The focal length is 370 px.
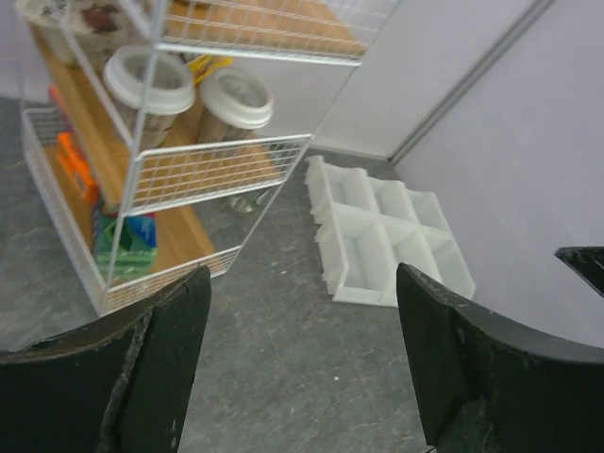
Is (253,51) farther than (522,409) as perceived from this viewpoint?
Yes

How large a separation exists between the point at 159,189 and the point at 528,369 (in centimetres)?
33.9

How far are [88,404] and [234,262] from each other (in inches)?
22.83

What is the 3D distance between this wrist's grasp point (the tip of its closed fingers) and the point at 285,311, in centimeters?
49.9

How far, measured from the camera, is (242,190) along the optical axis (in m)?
0.410

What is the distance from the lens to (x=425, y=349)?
0.369 ft

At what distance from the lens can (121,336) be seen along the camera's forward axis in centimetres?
7.9

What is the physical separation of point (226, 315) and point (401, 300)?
477mm

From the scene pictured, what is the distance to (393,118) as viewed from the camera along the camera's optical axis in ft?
3.336

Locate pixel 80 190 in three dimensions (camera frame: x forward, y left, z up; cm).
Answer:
(54.2, 33.6, 5.5)

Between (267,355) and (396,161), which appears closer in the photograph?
(267,355)

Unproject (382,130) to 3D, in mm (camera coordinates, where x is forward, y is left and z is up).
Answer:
(1047, -212, 274)

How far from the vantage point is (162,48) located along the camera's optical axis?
0.208m

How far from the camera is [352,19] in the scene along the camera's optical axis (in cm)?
72.3

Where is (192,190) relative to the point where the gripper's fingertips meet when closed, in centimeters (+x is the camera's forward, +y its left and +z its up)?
(21.3, 11.1, 5.6)

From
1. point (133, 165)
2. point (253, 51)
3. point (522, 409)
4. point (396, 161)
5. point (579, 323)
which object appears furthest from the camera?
point (396, 161)

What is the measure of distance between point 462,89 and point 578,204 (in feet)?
1.338

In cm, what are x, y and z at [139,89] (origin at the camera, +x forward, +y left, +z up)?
(29.1, 13.4, 11.0)

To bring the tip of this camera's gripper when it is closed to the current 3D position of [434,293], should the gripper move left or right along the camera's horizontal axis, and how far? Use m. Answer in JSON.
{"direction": "right", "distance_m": 0.040}

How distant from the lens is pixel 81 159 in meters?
0.534

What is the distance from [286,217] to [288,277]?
5.56 inches

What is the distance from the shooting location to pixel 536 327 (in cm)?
82.5

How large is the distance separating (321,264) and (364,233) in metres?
0.128

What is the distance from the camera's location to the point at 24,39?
56.6 cm

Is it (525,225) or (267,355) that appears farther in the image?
(525,225)

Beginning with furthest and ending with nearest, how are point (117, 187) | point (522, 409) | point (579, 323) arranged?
point (579, 323)
point (117, 187)
point (522, 409)

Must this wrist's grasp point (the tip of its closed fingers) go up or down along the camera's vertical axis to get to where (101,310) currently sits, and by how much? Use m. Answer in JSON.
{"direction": "down", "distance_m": 0.088}
